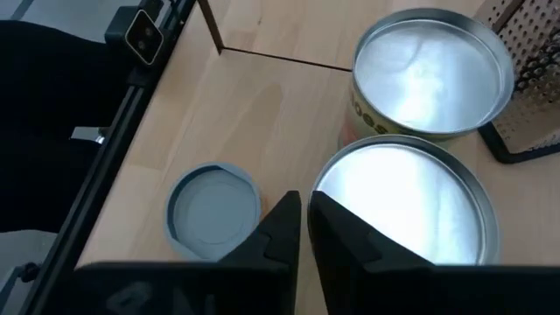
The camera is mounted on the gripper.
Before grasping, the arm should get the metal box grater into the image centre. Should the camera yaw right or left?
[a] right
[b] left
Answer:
a
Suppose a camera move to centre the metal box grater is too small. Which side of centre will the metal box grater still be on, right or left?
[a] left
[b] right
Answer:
b
